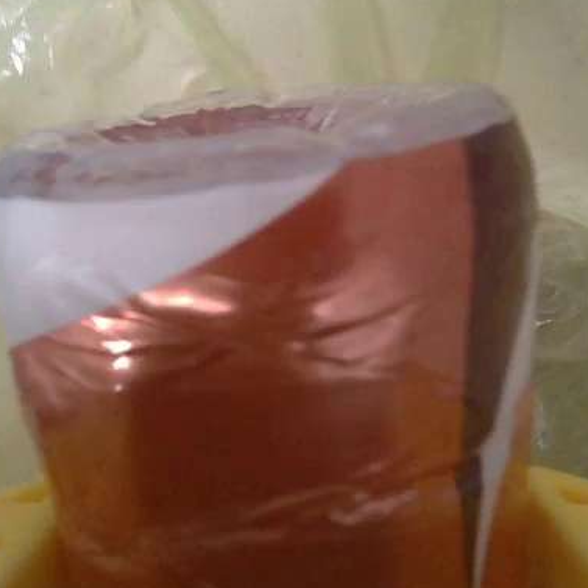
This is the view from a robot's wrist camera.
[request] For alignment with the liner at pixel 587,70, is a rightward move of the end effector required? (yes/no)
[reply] yes
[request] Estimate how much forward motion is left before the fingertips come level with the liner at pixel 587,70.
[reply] Something like 0.102 meters.
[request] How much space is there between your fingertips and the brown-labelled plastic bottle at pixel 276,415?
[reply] roughly 0.038 meters
